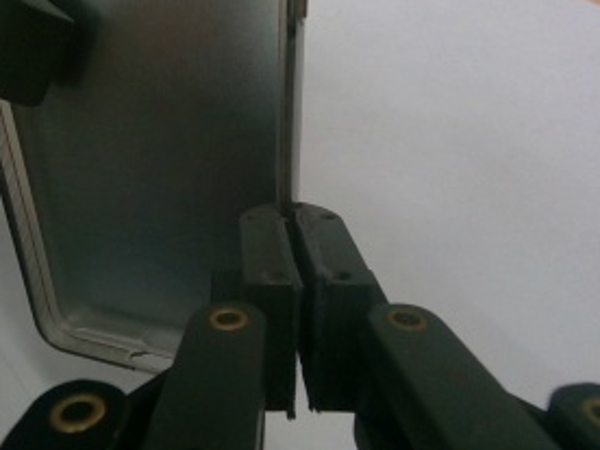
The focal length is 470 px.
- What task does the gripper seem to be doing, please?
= It seems to be gripping the edge of a shallow metallic-looking tray or lid, perhaps to move or open it.
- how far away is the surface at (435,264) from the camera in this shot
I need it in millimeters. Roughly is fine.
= 220
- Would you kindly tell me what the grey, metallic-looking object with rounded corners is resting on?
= A plain white surface
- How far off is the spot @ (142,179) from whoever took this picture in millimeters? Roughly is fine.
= 113
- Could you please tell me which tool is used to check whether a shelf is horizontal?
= A spirit level
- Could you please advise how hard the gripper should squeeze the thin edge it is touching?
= Gently, to avoid bending it
